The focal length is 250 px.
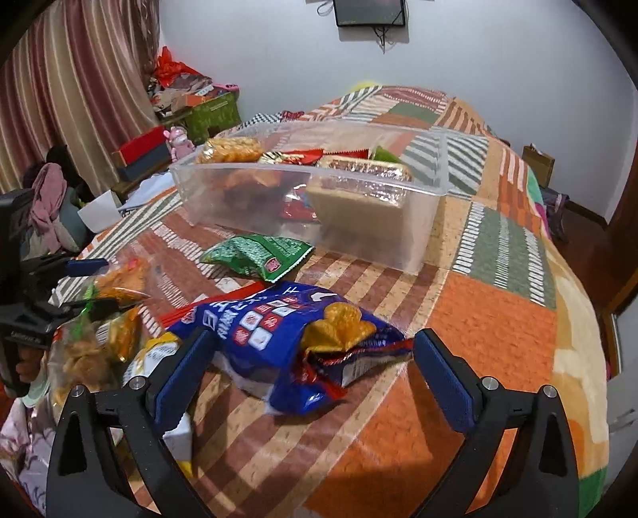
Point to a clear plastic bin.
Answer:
[423, 234]

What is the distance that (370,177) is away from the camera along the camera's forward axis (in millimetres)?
139

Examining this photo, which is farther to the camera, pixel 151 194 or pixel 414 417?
pixel 151 194

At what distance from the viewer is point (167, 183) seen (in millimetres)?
756

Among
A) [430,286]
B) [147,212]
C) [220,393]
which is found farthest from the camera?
[147,212]

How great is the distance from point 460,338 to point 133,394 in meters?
0.164

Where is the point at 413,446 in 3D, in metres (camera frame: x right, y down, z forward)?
(0.049, 0.087, 0.087)

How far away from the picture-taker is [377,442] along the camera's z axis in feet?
0.300

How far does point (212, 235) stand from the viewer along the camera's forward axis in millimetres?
237

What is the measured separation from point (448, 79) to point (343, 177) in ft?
5.032

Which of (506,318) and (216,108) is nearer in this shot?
(506,318)

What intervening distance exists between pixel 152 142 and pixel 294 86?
101.5 cm

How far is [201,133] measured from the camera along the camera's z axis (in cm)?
133.8

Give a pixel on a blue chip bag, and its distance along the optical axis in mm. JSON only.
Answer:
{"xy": [291, 343], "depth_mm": 88}

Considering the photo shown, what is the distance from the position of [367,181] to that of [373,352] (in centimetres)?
9.6

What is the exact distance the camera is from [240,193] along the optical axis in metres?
0.200

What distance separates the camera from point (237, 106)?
63.10 inches

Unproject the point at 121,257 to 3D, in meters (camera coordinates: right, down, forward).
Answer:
(-0.240, -0.009, 0.243)

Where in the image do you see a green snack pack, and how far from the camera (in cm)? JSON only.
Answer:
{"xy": [259, 254], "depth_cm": 17.2}

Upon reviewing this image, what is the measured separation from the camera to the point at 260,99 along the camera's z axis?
1509 millimetres
